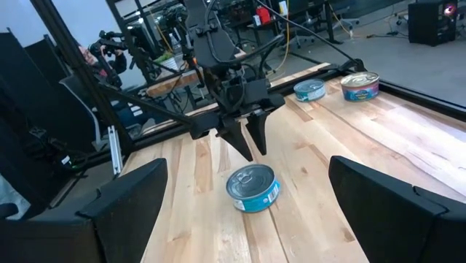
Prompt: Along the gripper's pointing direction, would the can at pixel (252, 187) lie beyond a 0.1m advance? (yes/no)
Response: yes

